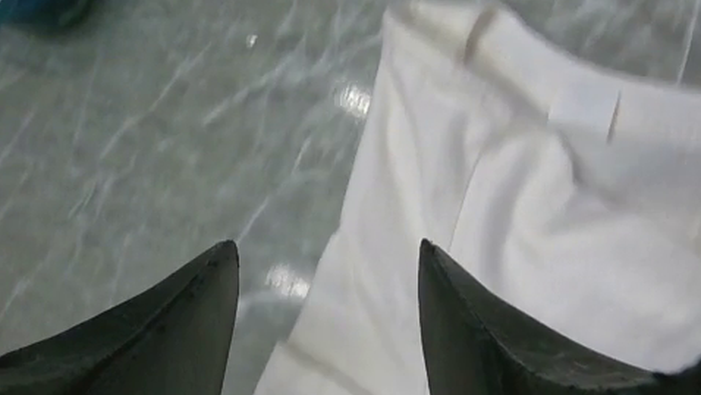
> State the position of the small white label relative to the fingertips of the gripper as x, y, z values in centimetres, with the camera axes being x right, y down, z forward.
(12.9, -5.8, 14.5)
